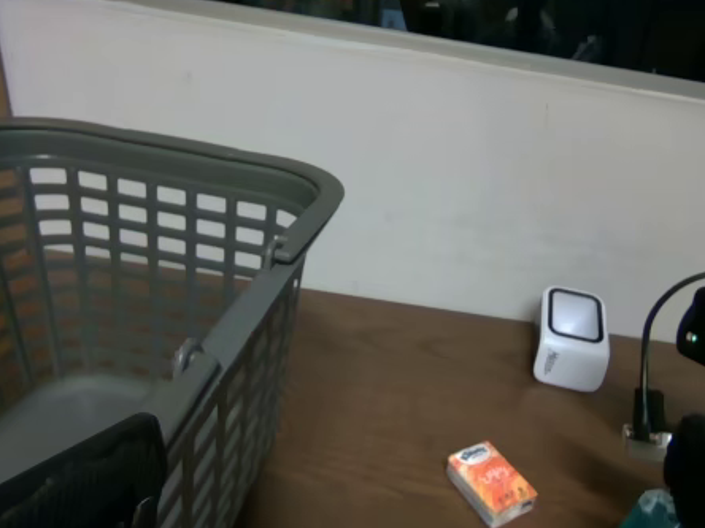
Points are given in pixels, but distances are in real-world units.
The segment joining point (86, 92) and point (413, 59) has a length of 0.439 m.
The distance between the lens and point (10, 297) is 0.472 m.
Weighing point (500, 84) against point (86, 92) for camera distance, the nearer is point (500, 84).
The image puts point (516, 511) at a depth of 0.459 m.
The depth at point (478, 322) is 0.751 m.
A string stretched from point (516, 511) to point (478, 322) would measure 0.327 m.
